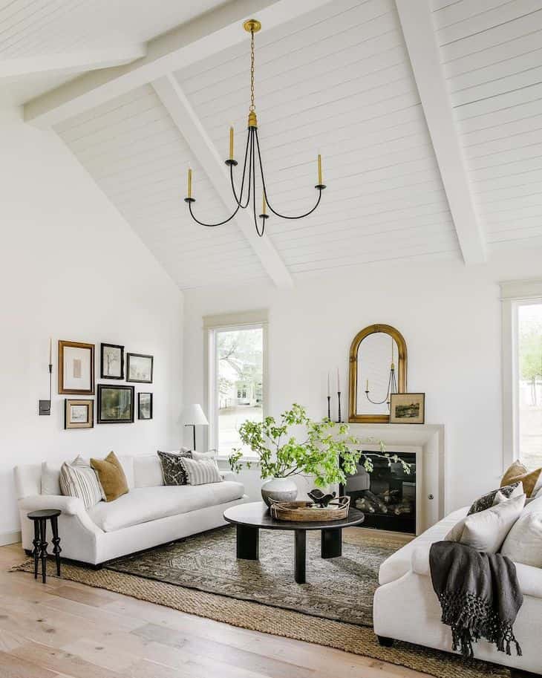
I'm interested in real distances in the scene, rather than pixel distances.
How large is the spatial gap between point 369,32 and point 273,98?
3.18 ft

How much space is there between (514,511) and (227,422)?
175 inches

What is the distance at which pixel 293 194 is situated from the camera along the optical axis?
5.62 m

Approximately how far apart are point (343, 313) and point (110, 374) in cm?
254

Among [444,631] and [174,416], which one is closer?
[444,631]

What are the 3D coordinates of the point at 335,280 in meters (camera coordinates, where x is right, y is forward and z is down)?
(0.68, 6.32, -0.62)

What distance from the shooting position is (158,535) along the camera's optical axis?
15.6 ft

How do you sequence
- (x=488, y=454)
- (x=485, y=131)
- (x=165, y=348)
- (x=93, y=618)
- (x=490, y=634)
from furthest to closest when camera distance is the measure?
(x=165, y=348)
(x=488, y=454)
(x=485, y=131)
(x=93, y=618)
(x=490, y=634)

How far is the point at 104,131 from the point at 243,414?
11.1ft

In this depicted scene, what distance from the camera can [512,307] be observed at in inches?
210

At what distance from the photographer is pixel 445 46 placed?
13.3 ft

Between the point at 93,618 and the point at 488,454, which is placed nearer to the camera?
the point at 93,618

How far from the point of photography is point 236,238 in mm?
6371

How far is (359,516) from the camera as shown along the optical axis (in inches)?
162

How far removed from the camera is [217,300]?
23.5 feet

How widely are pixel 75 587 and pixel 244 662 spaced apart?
1.59 meters

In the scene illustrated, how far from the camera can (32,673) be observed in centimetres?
270

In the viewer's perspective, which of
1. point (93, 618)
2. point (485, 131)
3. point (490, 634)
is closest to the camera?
point (490, 634)

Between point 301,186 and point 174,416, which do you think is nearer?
point 301,186

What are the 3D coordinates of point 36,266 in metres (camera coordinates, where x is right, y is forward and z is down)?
(-2.22, 5.61, -0.69)

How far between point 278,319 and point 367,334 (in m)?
1.14

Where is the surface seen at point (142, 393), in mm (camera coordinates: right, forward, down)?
(-1451, 6734, 623)

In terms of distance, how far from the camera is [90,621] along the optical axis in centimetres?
331
